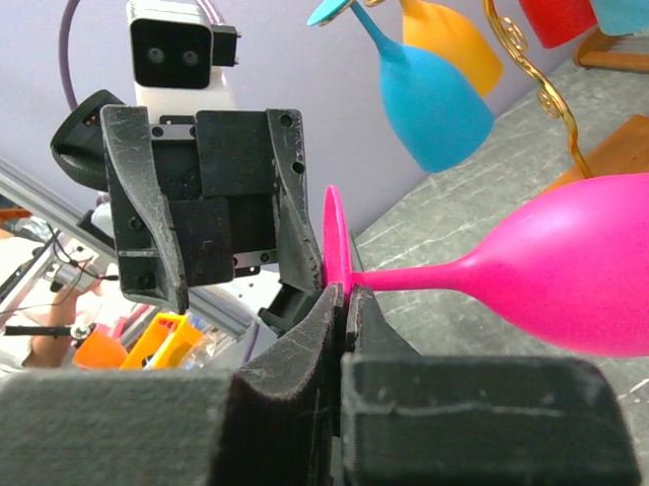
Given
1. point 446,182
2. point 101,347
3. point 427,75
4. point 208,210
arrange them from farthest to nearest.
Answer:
point 101,347 > point 446,182 > point 427,75 > point 208,210

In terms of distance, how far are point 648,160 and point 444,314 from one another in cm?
28.1

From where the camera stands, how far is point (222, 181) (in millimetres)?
261

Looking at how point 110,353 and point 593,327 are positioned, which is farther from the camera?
point 110,353

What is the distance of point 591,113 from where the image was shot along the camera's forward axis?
0.56m

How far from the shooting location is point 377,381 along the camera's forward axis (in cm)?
3.3

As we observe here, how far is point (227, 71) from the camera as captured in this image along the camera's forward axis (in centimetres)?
67.2

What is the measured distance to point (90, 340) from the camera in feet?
3.69

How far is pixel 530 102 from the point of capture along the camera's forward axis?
2.231ft

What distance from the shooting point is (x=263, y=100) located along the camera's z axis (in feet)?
2.28

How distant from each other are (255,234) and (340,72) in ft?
1.59

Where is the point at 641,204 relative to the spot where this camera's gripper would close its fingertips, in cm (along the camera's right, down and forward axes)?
(11.0, -3.3, 0.4)

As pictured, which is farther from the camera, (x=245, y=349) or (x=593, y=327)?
(x=245, y=349)

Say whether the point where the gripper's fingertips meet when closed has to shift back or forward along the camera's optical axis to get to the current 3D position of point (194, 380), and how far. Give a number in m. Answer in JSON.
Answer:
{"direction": "back", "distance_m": 0.114}

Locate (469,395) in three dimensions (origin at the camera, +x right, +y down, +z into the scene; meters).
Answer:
(0.011, 0.011, 0.032)

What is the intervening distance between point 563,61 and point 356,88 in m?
0.35

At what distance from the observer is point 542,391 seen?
3.1 centimetres

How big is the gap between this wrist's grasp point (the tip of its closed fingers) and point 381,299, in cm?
50.7

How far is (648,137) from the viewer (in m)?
0.45

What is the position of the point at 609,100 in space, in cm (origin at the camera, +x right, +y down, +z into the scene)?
(38.6, -19.3, 55.4)

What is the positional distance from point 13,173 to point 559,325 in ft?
2.62

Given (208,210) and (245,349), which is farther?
(245,349)

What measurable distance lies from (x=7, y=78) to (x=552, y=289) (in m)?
0.77

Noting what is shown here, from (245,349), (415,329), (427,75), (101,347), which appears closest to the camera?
(427,75)

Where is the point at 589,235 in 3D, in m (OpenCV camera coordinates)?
(0.097, -0.003, 0.151)

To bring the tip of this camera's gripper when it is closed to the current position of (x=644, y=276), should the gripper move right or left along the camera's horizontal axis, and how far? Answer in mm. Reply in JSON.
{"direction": "right", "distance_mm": 104}

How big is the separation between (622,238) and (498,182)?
1.628 ft
